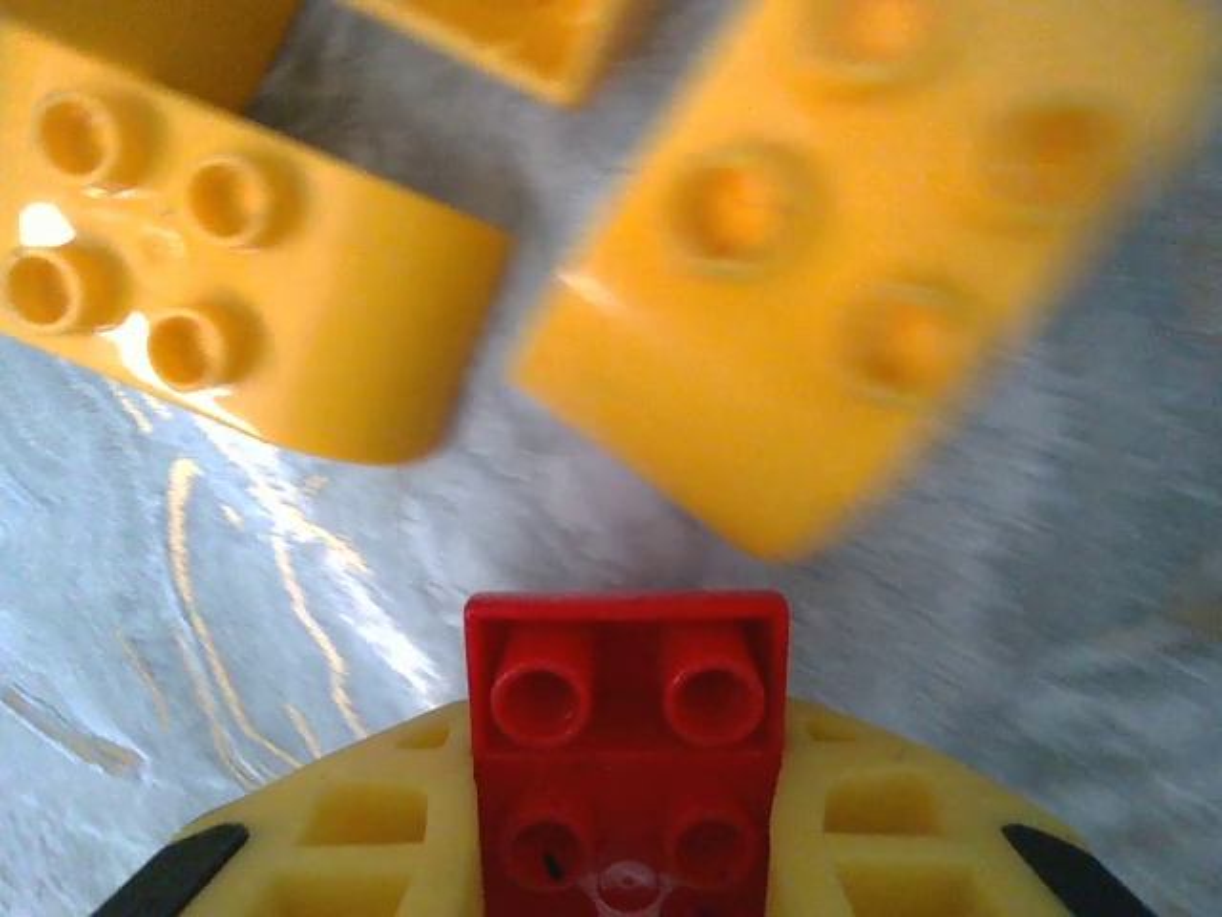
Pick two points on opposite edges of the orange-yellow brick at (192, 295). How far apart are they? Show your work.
True size ≈ 3.1 cm
Edge pixels: (151, 392), (263, 130)
Apparent size = √((263 - 151)² + (392 - 130)²) = 285 px
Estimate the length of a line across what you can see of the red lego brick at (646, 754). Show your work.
True size ≈ 3.0 cm
Edge pixels: (474, 754), (781, 754)
Apparent size = 781 - 474 = 307 px
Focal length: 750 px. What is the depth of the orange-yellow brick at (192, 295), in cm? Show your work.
Depth = focal length × true size / apparent size = 750 × 3.1 / 285 = 8.2 cm
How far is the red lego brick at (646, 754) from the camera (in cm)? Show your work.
Depth = focal length × true size / apparent size = 750 × 3.0 / 307 = 7.3 cm
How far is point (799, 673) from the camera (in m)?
0.105
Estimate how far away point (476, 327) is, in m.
0.094
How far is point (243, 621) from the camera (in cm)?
10.9
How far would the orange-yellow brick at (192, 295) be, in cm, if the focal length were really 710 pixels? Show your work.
Depth = focal length × true size / apparent size = 710 × 3.1 / 285 = 7.7 cm
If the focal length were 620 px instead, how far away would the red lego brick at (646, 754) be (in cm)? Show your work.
Depth = focal length × true size / apparent size = 620 × 3.0 / 307 = 6.1 cm
